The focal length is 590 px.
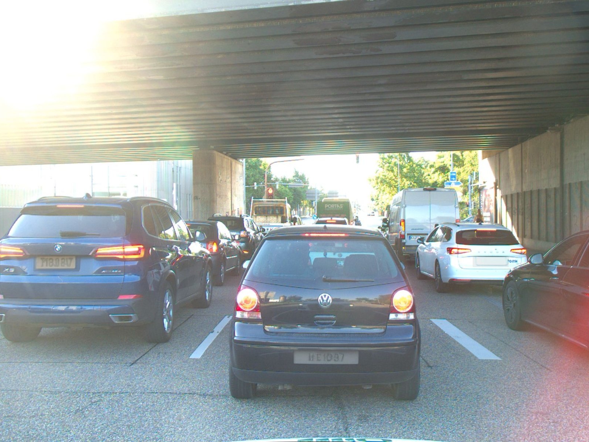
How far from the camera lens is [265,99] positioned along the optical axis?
19.1 metres

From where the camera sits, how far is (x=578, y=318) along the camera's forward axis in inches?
253

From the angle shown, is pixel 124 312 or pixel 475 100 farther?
pixel 475 100

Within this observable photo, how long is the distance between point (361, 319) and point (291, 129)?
2152cm

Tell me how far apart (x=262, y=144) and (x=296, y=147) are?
98.3 inches

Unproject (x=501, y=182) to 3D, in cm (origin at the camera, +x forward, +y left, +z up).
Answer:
(3082, -1088, 195)

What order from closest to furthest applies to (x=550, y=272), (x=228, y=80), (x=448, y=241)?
1. (x=550, y=272)
2. (x=448, y=241)
3. (x=228, y=80)

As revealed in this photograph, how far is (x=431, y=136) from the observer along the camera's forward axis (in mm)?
28576

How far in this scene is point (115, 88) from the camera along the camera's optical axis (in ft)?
55.4

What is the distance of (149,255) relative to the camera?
682 cm

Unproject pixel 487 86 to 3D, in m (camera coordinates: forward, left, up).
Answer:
(17.30, -5.67, 3.77)

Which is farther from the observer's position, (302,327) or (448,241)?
(448,241)

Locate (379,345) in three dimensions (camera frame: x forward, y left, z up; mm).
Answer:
(4568, -654, -916)

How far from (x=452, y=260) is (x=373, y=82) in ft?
20.5

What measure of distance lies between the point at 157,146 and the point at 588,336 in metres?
28.2

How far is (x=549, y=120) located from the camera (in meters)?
23.7

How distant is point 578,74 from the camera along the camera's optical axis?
633 inches

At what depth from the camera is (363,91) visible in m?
17.6

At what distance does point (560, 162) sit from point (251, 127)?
12220mm

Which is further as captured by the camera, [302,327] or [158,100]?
[158,100]

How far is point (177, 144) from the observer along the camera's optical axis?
3178 centimetres

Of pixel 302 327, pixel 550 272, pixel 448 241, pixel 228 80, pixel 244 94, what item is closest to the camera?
pixel 302 327

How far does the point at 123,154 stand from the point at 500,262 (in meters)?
28.1
